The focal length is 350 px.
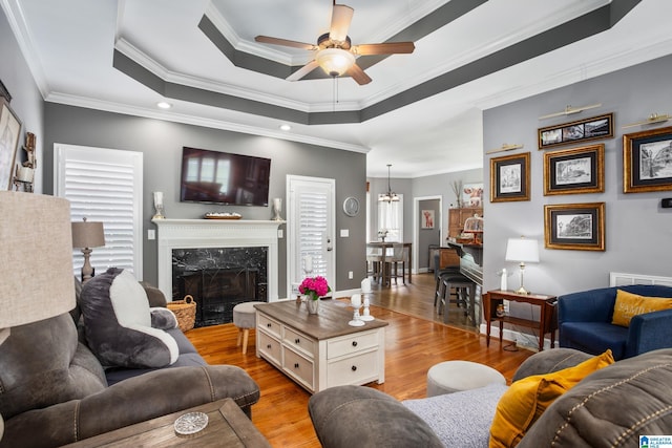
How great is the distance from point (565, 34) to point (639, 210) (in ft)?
5.32

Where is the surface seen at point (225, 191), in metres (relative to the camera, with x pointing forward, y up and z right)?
(4.78, 0.45, -1.53)

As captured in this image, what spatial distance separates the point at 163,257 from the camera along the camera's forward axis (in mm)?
4281

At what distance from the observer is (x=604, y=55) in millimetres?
3029

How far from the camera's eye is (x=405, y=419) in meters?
1.05

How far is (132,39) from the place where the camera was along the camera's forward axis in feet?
10.3

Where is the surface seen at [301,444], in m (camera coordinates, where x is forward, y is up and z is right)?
(2.06, -1.31, -0.20)

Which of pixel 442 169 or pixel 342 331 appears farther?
pixel 442 169

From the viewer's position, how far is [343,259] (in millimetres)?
6051

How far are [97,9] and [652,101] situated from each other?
431 centimetres

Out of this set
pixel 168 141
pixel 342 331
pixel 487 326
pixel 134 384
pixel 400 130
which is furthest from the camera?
pixel 400 130

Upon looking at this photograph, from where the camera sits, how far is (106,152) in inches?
159

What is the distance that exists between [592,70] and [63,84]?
5.15 metres

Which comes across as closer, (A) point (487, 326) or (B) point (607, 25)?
(B) point (607, 25)

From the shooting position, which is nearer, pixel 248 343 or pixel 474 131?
pixel 248 343

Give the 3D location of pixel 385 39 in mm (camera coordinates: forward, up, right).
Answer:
(3436, 1831, 494)

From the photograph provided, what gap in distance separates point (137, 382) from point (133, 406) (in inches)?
4.1

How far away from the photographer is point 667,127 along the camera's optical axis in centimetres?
283

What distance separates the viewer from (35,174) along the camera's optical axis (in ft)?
10.7

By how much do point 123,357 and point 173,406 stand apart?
29.8 inches

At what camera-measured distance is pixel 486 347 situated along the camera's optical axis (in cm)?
369

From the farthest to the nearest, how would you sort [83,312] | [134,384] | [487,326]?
1. [487,326]
2. [83,312]
3. [134,384]

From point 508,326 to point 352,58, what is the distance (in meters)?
3.33
